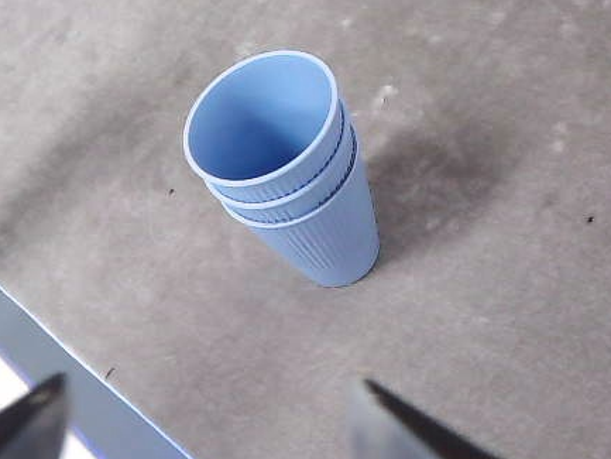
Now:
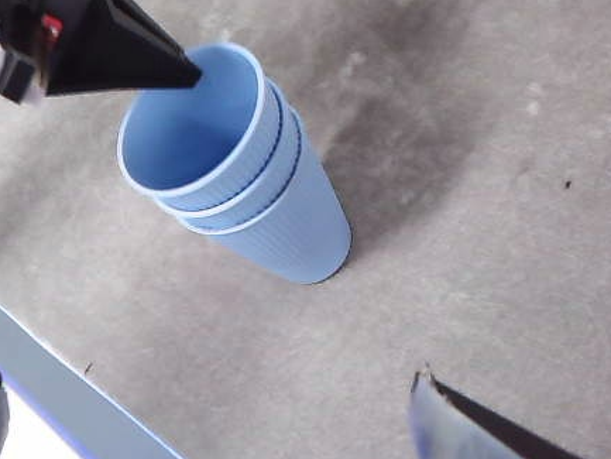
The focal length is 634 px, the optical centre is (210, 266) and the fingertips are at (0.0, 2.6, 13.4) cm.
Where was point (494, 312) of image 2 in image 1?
[515, 338]
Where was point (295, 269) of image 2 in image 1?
[325, 275]
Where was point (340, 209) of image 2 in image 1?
[374, 223]
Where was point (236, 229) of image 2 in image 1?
[283, 225]
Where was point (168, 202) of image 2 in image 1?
[224, 192]
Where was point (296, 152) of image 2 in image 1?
[349, 161]
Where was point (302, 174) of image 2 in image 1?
[351, 182]
